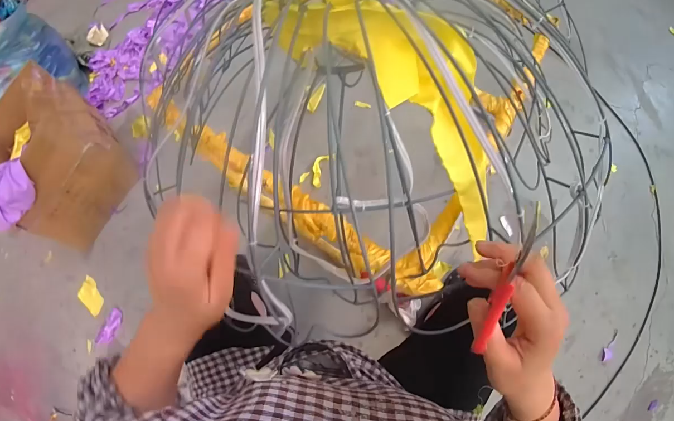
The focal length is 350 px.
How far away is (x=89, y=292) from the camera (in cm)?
109.6

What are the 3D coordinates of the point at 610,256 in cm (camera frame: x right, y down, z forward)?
(91.3, 15.5, 86.5)

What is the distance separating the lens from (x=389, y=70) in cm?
36.1

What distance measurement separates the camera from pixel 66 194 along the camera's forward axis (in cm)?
99.7

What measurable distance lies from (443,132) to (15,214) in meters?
1.250

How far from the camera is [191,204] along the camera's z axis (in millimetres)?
233

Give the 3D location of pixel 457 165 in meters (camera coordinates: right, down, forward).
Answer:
(0.136, -0.050, 0.371)

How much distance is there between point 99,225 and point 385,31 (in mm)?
1435

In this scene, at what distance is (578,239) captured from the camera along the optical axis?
30.8cm

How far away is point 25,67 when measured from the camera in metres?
0.921

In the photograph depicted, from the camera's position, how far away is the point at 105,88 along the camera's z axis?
57.89 inches

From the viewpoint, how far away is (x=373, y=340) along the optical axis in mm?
917

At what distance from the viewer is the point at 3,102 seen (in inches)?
38.58

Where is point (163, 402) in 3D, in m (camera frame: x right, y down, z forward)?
(-0.166, 0.190, 0.267)
